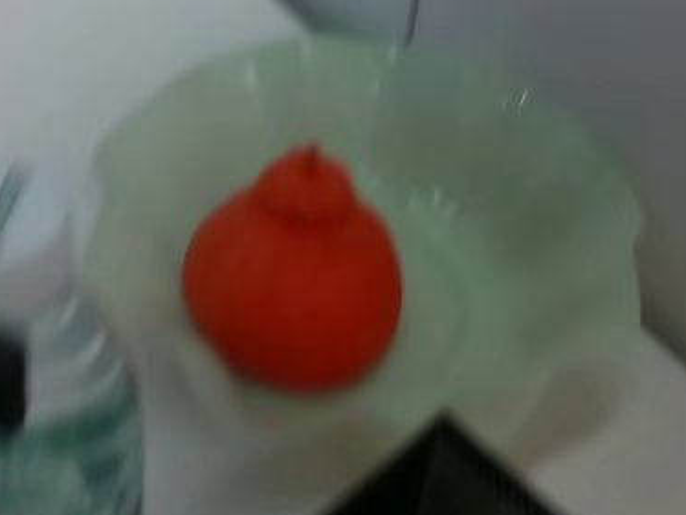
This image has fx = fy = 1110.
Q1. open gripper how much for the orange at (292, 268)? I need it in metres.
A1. 0.080 m

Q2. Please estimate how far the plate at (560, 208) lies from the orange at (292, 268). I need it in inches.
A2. Somewhere around 5.3 in.

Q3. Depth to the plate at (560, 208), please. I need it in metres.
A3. Close to 0.478 m.

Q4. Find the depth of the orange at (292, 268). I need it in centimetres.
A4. About 40.3 cm.

